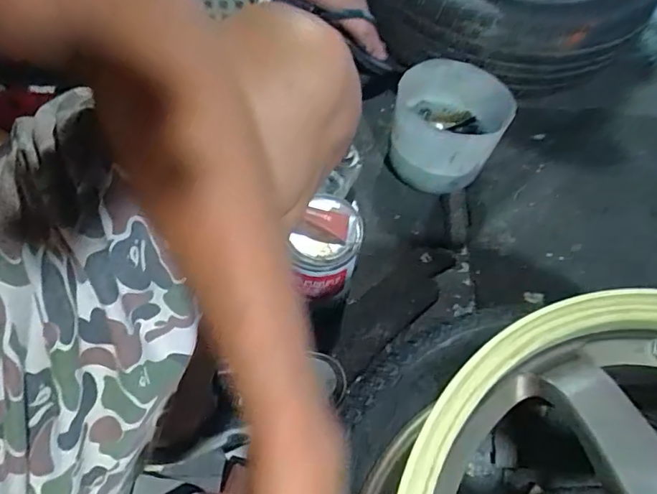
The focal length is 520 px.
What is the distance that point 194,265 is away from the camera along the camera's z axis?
257 mm

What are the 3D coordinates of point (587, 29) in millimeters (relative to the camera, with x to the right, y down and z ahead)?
(379, -319, 763)

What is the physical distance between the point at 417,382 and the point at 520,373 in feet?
0.532

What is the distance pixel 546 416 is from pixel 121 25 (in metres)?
0.642

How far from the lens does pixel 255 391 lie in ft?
0.731

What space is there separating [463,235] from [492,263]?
0.059m

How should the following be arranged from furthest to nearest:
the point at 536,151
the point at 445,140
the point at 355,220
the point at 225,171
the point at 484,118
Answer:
1. the point at 536,151
2. the point at 484,118
3. the point at 445,140
4. the point at 355,220
5. the point at 225,171

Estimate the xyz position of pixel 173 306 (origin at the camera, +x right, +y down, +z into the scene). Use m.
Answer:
(-0.100, 0.038, 0.335)

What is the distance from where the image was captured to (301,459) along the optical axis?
0.226 m

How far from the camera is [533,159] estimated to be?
0.863 metres

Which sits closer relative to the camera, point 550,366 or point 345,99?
point 345,99

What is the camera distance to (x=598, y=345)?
39.4cm

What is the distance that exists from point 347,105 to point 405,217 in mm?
479

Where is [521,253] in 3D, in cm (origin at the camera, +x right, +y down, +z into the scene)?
(29.1, 1.0, 78.3)

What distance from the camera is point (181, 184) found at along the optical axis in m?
0.230

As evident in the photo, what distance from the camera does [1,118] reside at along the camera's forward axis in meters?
0.687

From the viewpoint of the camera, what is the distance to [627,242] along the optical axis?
0.772 meters

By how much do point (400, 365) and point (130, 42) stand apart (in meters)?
0.416

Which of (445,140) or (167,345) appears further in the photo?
(445,140)

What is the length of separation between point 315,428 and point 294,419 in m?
0.010

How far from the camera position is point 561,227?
799 millimetres

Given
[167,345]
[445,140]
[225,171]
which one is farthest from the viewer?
[445,140]

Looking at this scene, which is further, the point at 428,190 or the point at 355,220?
the point at 428,190
